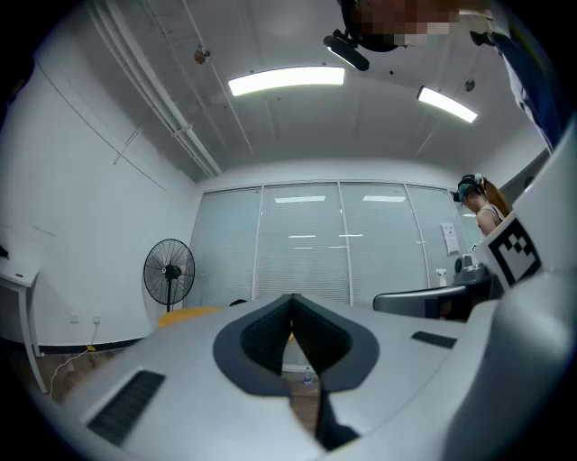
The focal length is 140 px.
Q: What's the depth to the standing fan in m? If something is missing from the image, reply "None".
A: 1.21
